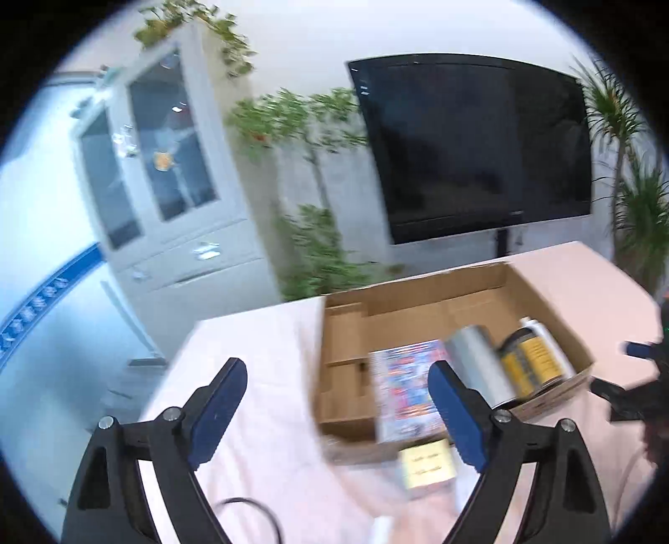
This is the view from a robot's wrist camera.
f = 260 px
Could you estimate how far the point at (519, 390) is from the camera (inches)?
9.9 inches
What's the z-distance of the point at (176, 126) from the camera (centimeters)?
58.4 centimeters
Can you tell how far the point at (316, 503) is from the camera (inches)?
10.1 inches
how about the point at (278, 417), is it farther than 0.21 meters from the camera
yes
